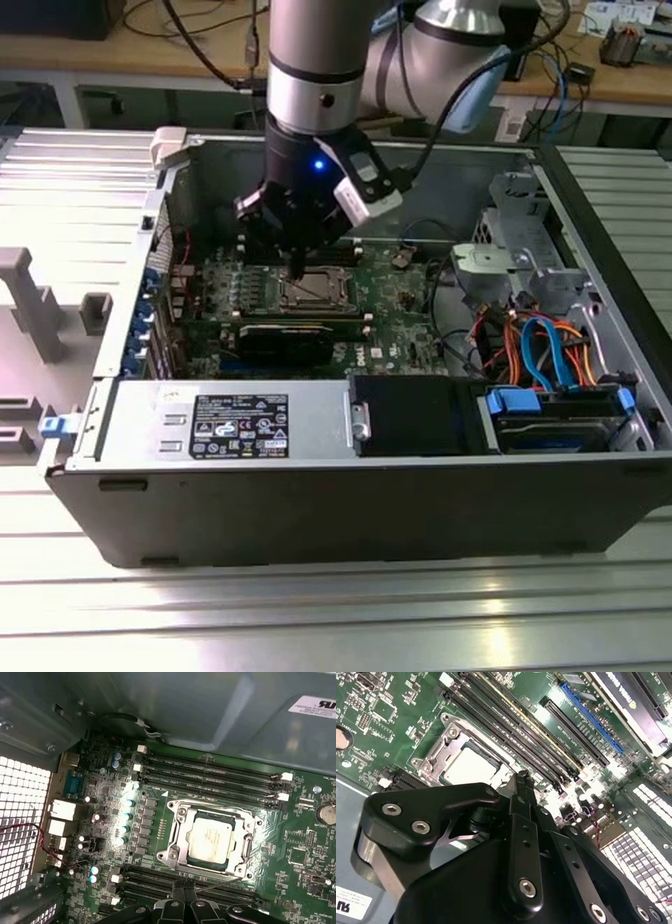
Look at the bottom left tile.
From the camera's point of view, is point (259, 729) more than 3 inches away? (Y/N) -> Y.
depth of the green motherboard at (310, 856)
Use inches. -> 8.4 inches.
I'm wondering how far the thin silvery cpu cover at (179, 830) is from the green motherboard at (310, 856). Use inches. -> 5.4 inches.
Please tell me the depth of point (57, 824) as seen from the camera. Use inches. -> 8.0 inches.
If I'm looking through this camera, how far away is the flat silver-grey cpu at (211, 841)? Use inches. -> 8.4 inches.
